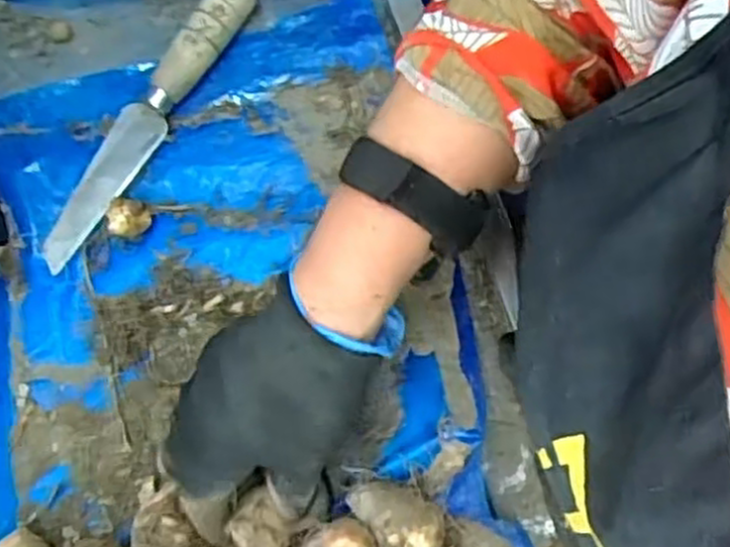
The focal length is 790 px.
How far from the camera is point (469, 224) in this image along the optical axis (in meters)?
0.360

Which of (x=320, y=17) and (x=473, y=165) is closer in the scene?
(x=473, y=165)

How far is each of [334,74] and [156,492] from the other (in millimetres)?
269

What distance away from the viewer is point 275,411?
1.145 ft

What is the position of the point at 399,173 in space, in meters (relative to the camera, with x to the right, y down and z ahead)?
(0.015, -0.041, 0.333)

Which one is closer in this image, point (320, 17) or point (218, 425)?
point (218, 425)

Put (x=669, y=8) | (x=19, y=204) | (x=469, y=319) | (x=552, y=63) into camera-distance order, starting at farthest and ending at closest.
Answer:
(x=19, y=204) → (x=469, y=319) → (x=552, y=63) → (x=669, y=8)

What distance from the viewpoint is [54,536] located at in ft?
1.425

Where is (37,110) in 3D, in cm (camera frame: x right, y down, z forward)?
(-20.5, -10.1, 51.6)

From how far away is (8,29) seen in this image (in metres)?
0.541

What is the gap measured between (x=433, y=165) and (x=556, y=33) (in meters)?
0.072

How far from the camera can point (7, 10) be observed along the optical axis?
54.4 centimetres

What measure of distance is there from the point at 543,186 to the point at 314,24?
0.303 metres

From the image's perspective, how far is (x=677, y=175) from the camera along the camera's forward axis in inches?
7.44

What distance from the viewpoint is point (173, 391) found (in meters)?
0.452

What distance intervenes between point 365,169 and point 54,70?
281 millimetres

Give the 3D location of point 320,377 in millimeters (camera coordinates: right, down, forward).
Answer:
(-19, 46, 348)

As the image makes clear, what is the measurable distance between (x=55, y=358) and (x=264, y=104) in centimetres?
19.7

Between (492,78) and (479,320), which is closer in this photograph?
(492,78)

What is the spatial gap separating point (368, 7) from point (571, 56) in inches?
8.16

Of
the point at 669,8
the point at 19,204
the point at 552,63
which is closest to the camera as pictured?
the point at 669,8

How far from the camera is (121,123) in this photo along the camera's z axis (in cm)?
49.9

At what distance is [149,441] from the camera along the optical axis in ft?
1.454
